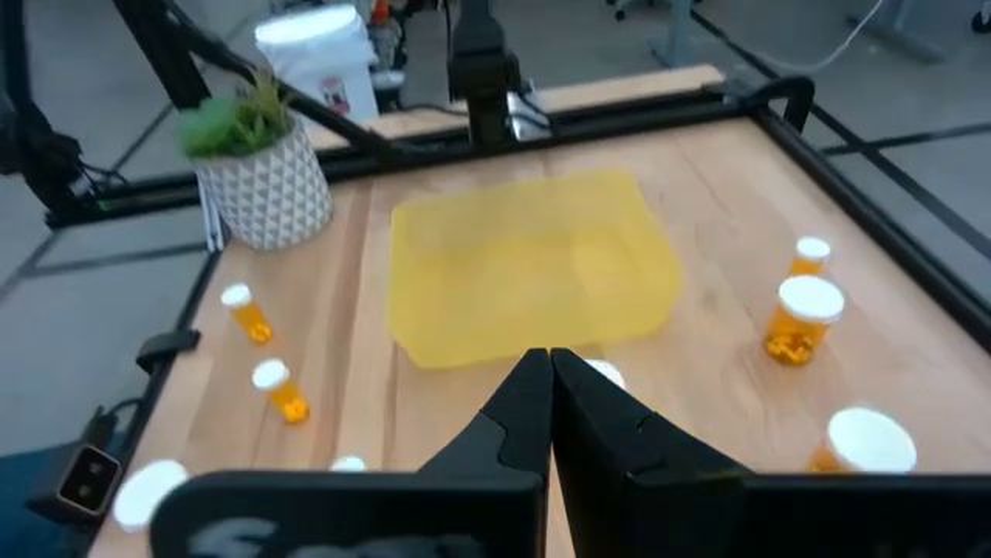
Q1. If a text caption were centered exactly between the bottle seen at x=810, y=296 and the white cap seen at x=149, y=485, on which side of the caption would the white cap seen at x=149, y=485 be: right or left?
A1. left

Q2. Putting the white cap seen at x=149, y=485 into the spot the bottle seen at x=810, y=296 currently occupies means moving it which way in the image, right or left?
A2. right

